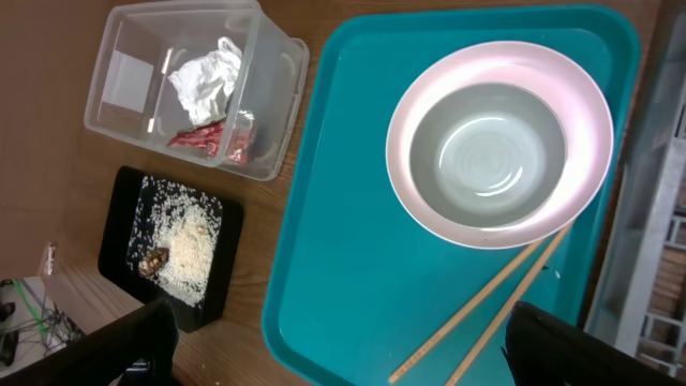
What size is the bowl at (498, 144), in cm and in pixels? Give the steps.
True span ≈ 18.0 cm
Edges: (499, 42), (499, 248)
Apparent span = 248 - 42 = 206 px
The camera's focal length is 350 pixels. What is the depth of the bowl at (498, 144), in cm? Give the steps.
Depth = focal length · true span / apparent span = 350 · 18.0 / 206 = 30.6 cm
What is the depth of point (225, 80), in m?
0.46
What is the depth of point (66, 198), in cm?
75.1
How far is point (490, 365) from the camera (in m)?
0.30
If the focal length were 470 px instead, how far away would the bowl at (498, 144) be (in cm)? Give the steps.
Depth = focal length · true span / apparent span = 470 · 18.0 / 206 = 41.1 cm
